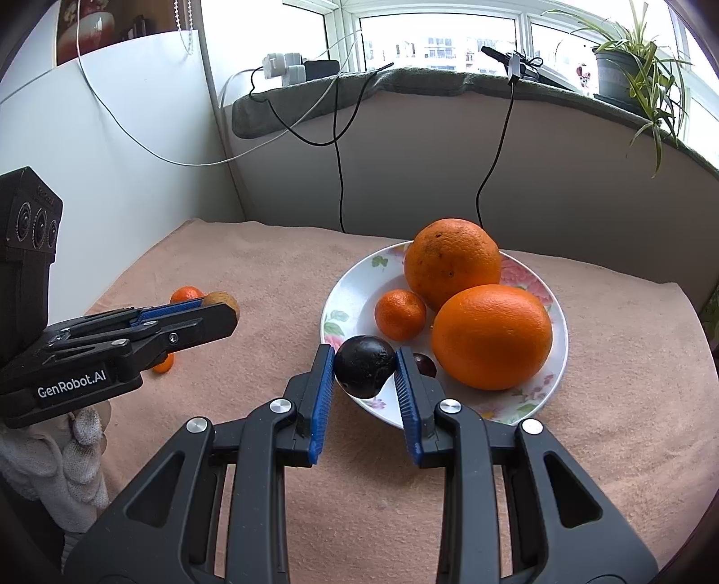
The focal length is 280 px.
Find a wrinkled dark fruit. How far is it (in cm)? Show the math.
Pixel: (365, 361)
Edge pixels: (344, 389), (382, 339)
Size in the image = sqrt((382 - 344)**2 + (389 - 339)**2) = 63 px
Physical size ~ 2.7 cm
Distance from the camera = focal length * physical size / size in the image = 280 * 2.7 / 63 = 12.0 cm
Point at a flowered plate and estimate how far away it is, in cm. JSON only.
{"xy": [348, 315], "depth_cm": 20.5}
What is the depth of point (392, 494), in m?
0.122
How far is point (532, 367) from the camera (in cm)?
12.6
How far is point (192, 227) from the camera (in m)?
0.414
